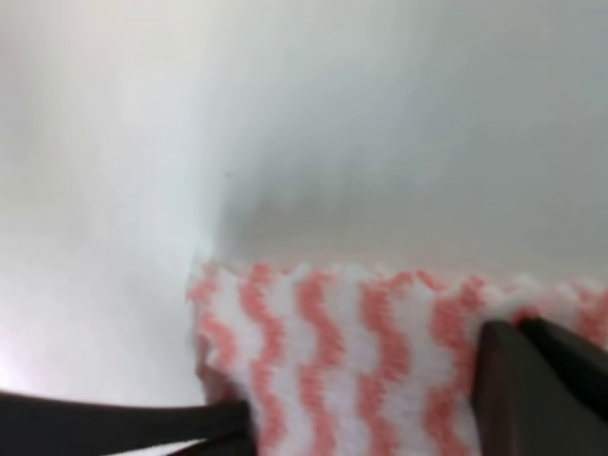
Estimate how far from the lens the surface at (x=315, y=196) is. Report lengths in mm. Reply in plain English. The distance from the camera to the surface at (x=315, y=196) is 138 mm.
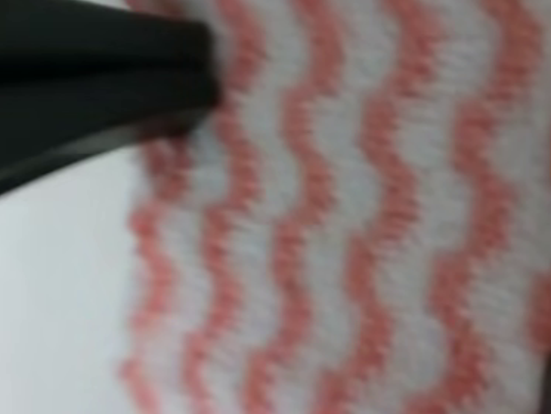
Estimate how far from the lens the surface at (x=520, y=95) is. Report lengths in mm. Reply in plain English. The distance from the camera to the surface at (x=520, y=95) is 131 mm.
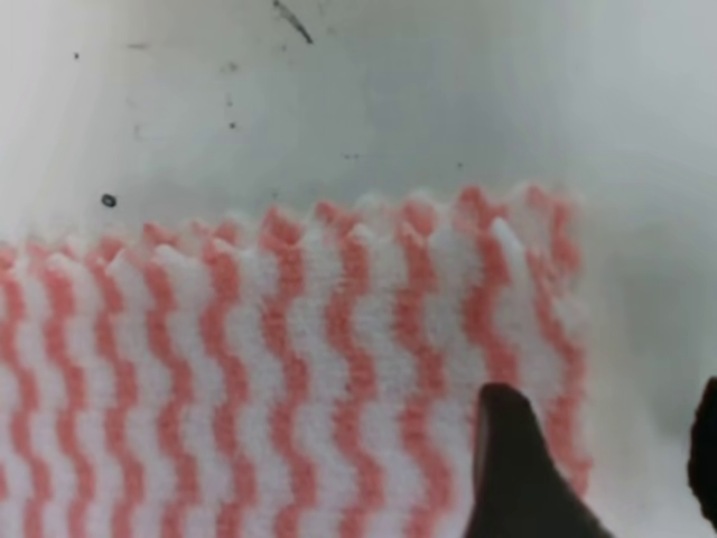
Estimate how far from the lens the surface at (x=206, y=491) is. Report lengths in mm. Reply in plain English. The distance from the camera to the surface at (x=206, y=491) is 154 mm.
